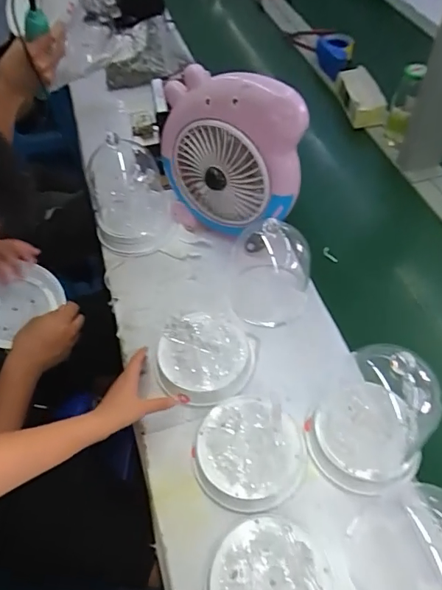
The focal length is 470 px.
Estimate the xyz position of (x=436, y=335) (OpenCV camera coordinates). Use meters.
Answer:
(0.506, 0.094, 1.095)

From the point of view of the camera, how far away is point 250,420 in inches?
25.15

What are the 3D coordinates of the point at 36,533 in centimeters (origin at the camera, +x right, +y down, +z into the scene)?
(-34.0, 43.9, 85.9)

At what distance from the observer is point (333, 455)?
61.5 centimetres

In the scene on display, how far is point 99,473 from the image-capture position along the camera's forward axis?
0.901 m

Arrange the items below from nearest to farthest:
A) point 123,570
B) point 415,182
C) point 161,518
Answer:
point 161,518
point 123,570
point 415,182

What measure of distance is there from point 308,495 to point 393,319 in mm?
691

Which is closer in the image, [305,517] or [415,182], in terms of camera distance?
[305,517]

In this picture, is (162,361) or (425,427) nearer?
(425,427)

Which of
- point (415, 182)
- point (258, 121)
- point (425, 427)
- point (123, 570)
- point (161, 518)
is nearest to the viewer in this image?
point (425, 427)

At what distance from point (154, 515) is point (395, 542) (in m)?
0.304

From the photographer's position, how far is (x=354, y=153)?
1.180m

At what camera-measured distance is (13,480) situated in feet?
1.529

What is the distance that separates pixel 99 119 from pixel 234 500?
1.111m

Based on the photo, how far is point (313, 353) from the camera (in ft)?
2.493

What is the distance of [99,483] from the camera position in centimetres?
89.4

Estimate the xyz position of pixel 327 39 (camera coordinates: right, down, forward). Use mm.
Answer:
(278, -666, 1217)

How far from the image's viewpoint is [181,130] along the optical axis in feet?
2.545

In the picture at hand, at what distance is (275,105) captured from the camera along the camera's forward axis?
66.2 cm

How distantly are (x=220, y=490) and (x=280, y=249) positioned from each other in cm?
35.4

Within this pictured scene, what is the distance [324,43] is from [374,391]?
991mm

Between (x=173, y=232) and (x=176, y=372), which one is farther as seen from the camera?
(x=173, y=232)

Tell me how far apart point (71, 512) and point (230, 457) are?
0.437 m
